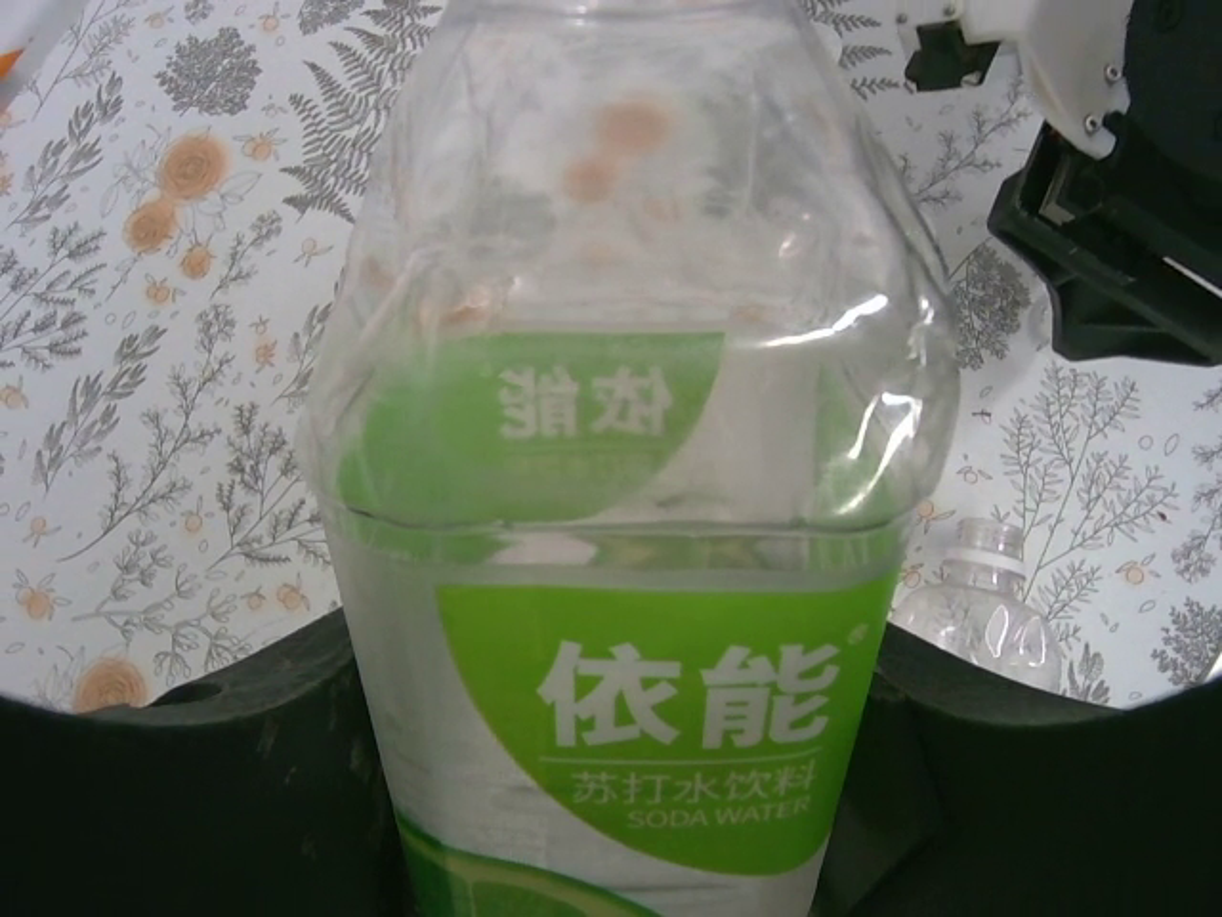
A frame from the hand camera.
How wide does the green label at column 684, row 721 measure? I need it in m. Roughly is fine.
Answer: Approximately 0.04 m.
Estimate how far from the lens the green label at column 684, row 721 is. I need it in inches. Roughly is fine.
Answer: Approximately 3 in.
